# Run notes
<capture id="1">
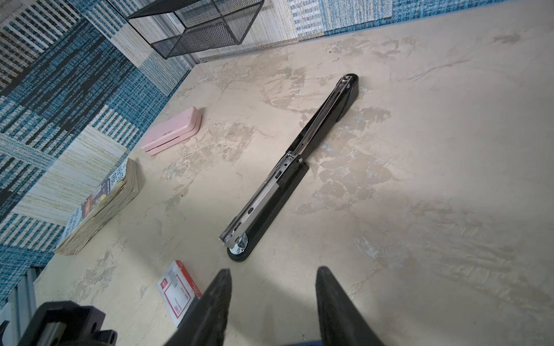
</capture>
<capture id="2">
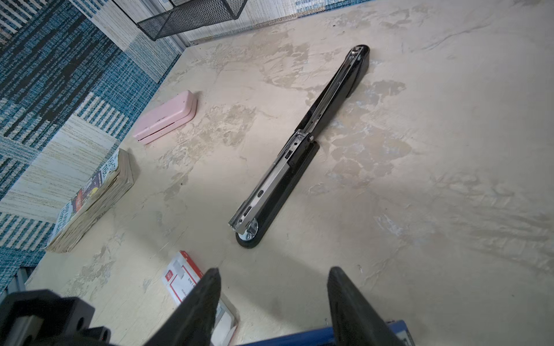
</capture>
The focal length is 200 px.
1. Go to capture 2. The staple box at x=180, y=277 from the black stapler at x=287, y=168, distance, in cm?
about 18.7cm
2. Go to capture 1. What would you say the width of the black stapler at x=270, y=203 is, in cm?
about 3.9cm
